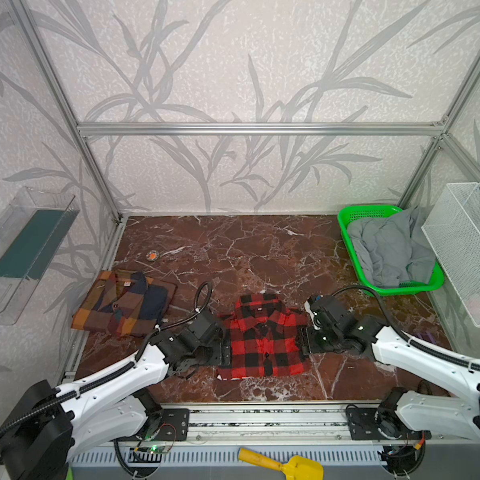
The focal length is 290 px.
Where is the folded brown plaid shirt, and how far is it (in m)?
(116, 286), 0.969 m
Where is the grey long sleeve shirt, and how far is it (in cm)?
(394, 249), 109.7 cm
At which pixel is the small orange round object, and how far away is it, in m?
(151, 255), 1.102 m
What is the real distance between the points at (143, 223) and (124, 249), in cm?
14.2
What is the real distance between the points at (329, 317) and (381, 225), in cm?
60.9
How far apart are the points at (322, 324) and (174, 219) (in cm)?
78.6
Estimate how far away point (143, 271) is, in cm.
106.1
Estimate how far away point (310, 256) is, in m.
1.11
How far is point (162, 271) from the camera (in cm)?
107.1
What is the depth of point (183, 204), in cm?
125.7
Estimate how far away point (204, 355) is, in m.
0.70
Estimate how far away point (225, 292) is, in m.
1.02
